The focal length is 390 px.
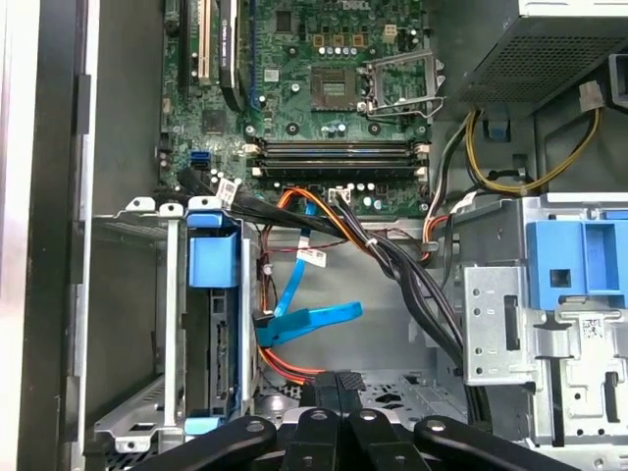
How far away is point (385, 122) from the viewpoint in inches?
14.05

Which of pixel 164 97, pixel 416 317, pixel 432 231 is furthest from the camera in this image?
pixel 164 97

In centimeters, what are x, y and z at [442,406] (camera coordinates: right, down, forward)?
(9.3, 11.9, 27.6)

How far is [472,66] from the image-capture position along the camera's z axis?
281 mm

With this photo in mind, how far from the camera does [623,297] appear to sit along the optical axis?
19.6 centimetres

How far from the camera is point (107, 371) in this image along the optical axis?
0.240m

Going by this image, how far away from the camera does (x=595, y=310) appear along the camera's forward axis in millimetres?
203

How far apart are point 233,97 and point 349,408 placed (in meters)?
0.251

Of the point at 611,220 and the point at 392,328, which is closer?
the point at 611,220

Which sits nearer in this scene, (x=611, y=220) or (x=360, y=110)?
(x=611, y=220)

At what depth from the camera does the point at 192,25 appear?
1.179ft

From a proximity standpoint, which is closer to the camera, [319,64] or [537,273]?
[537,273]

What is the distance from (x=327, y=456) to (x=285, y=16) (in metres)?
0.379

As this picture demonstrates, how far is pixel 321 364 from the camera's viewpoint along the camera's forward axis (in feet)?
1.167

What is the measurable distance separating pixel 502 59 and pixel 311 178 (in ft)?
0.552

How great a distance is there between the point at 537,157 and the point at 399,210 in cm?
14.5

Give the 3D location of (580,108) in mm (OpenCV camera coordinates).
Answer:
(211, -103, 303)

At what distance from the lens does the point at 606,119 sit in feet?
0.914

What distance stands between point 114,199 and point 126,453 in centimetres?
14.6

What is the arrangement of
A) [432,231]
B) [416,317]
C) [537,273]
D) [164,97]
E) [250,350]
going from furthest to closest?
[164,97] > [432,231] > [416,317] > [250,350] > [537,273]

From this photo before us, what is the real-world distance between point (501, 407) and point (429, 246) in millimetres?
133

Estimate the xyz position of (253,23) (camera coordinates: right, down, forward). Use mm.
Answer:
(-53, -199, 354)

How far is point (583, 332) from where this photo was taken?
201 millimetres
